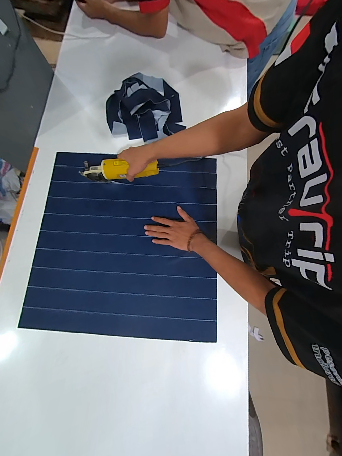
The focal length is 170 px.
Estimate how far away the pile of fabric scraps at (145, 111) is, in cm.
66.3
